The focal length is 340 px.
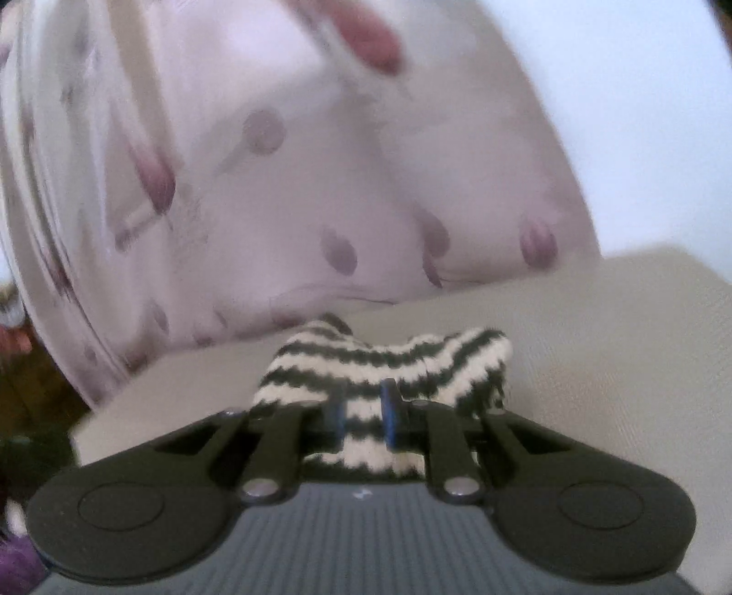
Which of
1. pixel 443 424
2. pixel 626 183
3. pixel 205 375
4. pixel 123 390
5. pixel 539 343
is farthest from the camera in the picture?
pixel 123 390

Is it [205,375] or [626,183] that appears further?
[205,375]

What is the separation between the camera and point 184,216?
0.512 metres

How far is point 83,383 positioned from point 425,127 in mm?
1284

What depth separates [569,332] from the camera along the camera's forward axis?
1.019 ft

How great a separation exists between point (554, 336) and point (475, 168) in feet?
0.754

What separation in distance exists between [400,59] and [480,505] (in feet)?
1.457

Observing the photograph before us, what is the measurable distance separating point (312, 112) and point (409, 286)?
0.299 meters

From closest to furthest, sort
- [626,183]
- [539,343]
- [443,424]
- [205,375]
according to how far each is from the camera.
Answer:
[443,424] → [539,343] → [626,183] → [205,375]

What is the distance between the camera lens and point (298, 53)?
1.261ft

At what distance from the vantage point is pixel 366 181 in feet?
1.524

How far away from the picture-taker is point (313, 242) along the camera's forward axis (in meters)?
0.533

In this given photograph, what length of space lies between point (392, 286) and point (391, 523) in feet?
1.631

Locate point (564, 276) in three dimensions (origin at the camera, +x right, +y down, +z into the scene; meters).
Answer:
(0.271, -0.037, 0.402)

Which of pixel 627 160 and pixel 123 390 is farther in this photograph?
pixel 123 390

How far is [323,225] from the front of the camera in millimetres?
516

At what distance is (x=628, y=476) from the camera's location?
0.048 meters

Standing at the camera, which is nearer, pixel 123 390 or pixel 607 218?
pixel 607 218

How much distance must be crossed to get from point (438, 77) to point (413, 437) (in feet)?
1.379

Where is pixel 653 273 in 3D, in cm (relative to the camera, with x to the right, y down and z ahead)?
(37.3, -4.0, 32.1)

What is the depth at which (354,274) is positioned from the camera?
1.793ft

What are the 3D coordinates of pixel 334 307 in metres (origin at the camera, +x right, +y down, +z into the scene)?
(-0.046, 0.005, 0.577)

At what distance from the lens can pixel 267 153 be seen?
1.552ft
